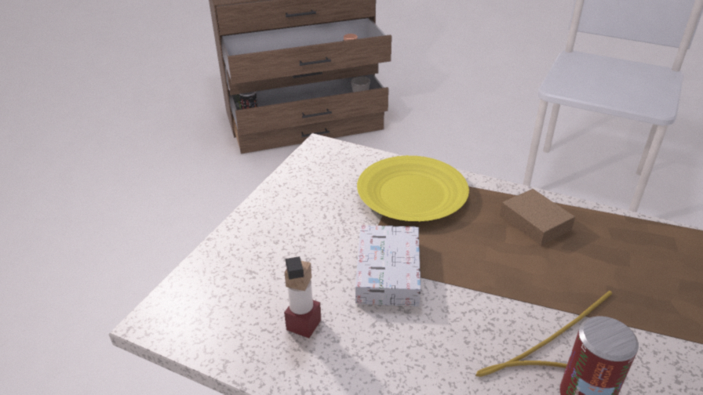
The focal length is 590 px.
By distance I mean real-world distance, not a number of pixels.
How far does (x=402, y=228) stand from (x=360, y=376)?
0.27 meters

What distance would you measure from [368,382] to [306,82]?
6.324ft

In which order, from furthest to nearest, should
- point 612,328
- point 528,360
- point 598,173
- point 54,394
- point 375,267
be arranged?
point 598,173
point 54,394
point 375,267
point 528,360
point 612,328

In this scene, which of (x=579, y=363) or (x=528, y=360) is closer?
(x=579, y=363)

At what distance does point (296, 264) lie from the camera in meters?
0.78

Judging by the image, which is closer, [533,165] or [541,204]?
[541,204]

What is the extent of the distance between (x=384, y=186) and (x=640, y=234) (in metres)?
0.46

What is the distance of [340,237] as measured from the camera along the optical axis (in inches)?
40.01

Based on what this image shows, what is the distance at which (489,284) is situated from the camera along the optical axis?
0.92 m

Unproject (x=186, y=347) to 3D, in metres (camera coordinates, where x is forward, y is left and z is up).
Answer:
(0.830, 0.234, -0.213)

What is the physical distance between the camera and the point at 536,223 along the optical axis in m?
0.99

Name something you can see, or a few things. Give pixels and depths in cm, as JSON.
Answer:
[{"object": "can", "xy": [599, 358], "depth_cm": 66.9}, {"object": "box", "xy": [388, 266], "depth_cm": 90.1}]

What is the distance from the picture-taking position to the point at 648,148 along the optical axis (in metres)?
2.33

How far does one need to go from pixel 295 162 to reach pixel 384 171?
0.614 ft

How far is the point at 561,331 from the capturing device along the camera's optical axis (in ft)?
2.74

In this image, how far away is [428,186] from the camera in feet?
3.68

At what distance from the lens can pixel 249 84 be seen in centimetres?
247.0

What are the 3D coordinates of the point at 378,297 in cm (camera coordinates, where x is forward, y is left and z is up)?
(87.8, -4.0, -15.0)
